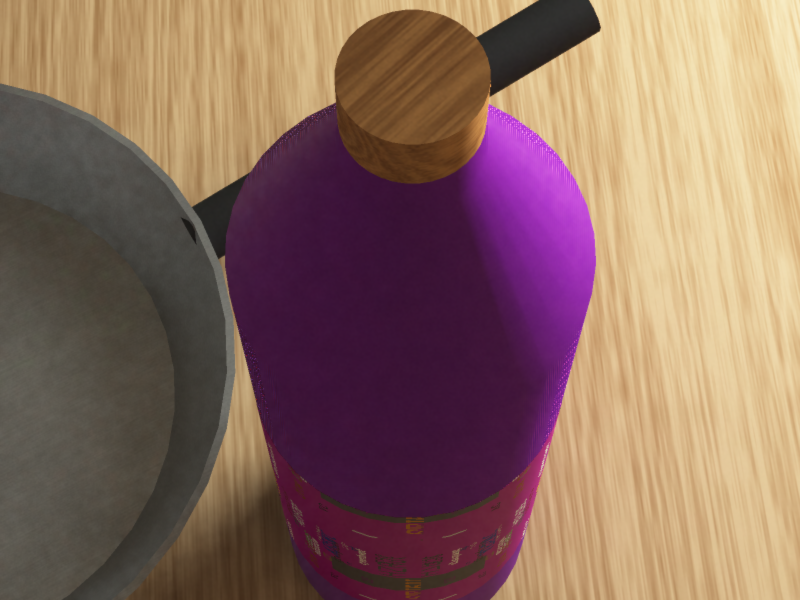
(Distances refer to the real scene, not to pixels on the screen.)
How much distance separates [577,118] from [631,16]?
0.183 feet

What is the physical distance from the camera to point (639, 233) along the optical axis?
635mm

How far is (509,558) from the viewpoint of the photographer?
541 mm

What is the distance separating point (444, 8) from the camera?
2.221ft

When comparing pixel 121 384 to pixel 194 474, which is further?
pixel 121 384

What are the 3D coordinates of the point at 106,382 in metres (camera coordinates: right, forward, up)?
(-0.112, 0.606, -0.032)

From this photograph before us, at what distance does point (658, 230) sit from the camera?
63.5 cm

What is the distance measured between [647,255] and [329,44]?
0.530 feet

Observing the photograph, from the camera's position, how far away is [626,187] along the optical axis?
0.643 m

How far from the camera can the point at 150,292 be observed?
619 millimetres

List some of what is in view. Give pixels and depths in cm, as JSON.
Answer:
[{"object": "bottle", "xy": [409, 316], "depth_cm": 33.8}]

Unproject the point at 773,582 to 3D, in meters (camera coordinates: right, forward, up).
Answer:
(0.136, 0.579, -0.103)

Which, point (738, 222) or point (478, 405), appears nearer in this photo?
point (478, 405)

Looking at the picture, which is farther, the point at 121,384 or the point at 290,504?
the point at 121,384

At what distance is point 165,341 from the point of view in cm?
61.2

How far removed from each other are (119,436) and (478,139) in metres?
0.321

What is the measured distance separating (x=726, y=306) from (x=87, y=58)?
0.930ft

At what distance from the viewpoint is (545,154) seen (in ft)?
1.209
